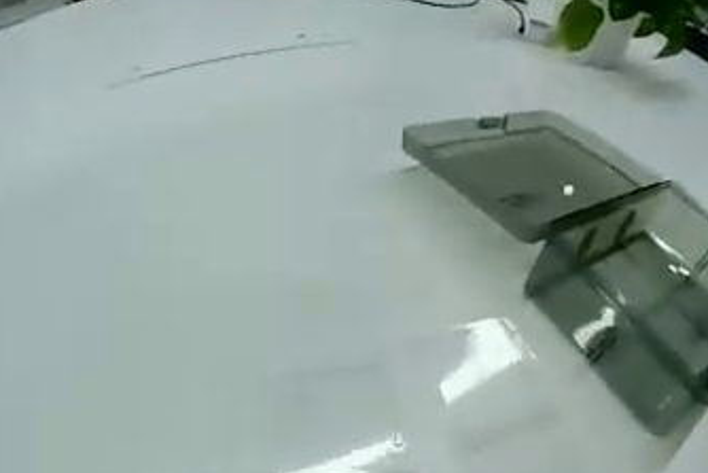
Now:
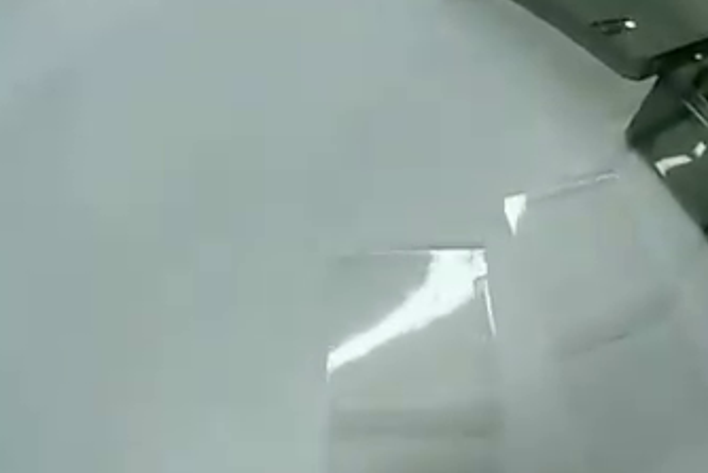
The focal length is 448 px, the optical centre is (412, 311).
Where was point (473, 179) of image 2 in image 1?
[397, 318]
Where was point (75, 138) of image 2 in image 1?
[77, 235]
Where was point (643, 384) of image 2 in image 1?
out of view
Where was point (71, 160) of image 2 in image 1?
[72, 252]
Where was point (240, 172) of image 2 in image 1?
[217, 294]
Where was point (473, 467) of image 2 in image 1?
out of view
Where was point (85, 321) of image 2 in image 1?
[72, 385]
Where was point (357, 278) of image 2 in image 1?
[303, 384]
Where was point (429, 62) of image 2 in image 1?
[370, 226]
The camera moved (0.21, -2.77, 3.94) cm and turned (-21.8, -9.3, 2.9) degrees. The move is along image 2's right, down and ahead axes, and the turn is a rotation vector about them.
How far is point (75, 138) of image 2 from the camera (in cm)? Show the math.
In image 1: (77, 235)
Lens distortion: too large to triangulate
Depth ≈ 16.2 cm
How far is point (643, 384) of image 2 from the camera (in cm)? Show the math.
In image 1: out of view, so can't triangulate
Depth ≈ 13.5 cm
